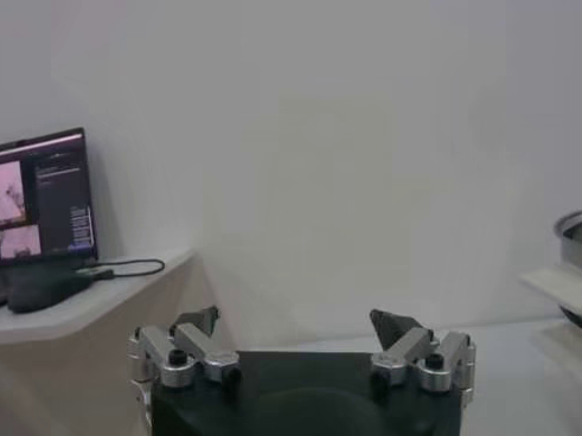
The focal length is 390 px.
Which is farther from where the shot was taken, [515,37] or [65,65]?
[65,65]

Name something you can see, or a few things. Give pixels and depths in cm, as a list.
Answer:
- laptop [14, 212]: 73.6 cm

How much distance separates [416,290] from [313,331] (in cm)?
19.6

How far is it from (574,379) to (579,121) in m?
0.457

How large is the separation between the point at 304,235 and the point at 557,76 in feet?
1.508

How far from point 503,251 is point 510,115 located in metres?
0.216

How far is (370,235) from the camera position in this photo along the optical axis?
2.200 feet

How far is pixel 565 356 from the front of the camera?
0.319 meters

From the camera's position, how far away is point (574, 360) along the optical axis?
31.0cm

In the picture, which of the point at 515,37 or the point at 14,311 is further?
the point at 515,37

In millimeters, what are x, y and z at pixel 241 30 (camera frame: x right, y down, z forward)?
(-85, -317, 655)

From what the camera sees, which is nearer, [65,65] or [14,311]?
[14,311]

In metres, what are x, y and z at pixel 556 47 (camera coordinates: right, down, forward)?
(0.395, -0.253, 0.587)

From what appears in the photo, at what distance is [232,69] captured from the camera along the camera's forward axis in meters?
0.667

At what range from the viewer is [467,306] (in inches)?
25.96

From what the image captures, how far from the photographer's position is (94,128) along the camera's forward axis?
2.372ft

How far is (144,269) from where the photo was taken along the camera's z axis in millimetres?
577

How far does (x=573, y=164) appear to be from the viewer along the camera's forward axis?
1.986 feet
